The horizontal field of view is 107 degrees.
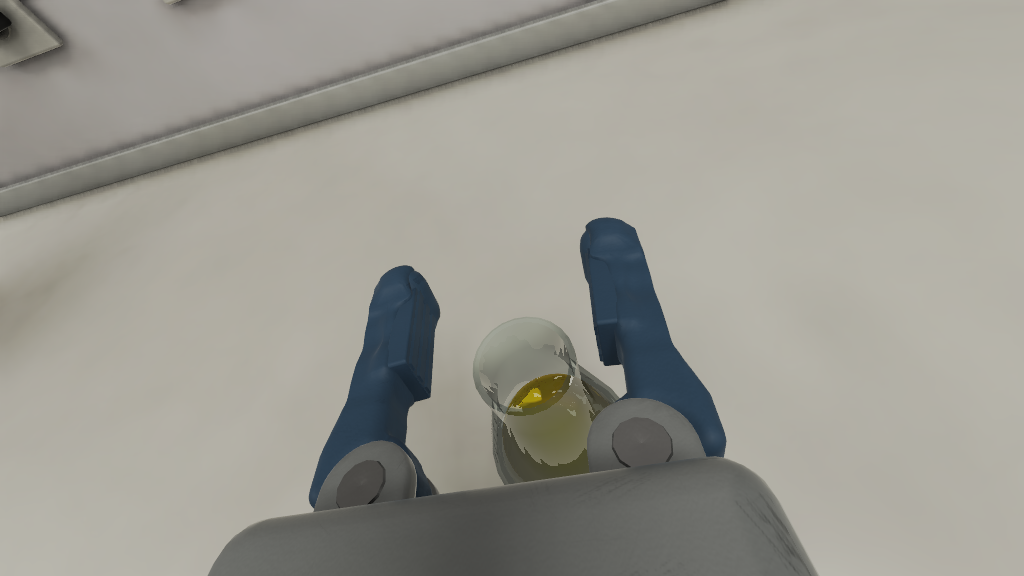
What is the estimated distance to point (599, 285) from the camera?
0.09 metres

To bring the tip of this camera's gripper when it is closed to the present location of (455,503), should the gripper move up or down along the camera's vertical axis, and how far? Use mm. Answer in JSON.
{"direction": "down", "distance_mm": 32}

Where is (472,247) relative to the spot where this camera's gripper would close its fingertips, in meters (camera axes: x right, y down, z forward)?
(-0.028, -0.026, 0.170)

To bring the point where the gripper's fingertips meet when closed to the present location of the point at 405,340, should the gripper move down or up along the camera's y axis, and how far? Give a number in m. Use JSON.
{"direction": "down", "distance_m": 0.018}

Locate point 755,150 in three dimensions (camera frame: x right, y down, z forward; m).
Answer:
(0.178, -0.101, 0.278)

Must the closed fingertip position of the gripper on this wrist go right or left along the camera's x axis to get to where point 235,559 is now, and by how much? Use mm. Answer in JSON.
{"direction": "left", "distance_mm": 33}

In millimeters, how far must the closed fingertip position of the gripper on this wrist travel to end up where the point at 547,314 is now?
124

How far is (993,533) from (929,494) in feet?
0.06

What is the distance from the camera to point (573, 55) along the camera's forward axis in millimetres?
425

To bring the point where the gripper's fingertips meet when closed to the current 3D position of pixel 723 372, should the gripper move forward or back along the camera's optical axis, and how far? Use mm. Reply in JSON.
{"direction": "forward", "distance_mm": 74}

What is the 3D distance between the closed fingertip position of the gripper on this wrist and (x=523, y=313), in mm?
127

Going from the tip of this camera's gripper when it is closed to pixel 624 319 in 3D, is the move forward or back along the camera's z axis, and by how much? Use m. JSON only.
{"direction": "back", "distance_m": 0.039}

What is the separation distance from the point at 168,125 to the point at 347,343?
1.527 ft

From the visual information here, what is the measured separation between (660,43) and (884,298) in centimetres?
32.7

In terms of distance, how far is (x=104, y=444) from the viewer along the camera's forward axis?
27.2 centimetres

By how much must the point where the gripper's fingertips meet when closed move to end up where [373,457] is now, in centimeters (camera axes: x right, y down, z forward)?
(-2.4, 3.7, -5.0)

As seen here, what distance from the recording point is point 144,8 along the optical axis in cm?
39.2

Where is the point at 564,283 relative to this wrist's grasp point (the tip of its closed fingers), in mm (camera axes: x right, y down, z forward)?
(37, 2, 130)

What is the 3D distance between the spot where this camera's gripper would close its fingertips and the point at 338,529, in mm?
85

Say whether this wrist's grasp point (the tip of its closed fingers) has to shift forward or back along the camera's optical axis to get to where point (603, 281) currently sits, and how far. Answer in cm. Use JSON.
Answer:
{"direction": "back", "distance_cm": 2.8}
